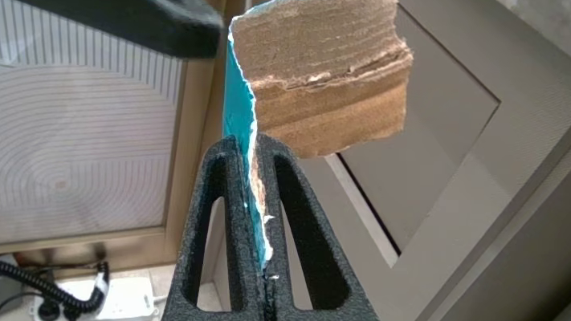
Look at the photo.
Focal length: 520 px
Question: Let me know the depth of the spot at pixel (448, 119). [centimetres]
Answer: Depth: 45.1 centimetres.

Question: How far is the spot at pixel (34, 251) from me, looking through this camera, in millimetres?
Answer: About 972 millimetres from the camera.

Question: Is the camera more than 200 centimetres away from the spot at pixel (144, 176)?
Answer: Nope

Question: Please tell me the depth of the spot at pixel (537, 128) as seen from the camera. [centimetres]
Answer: Maybe 37.1 centimetres.

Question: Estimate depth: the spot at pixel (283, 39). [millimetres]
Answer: 132 millimetres, roughly.

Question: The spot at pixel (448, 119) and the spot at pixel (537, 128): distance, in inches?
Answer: That's roughly 3.4 inches.

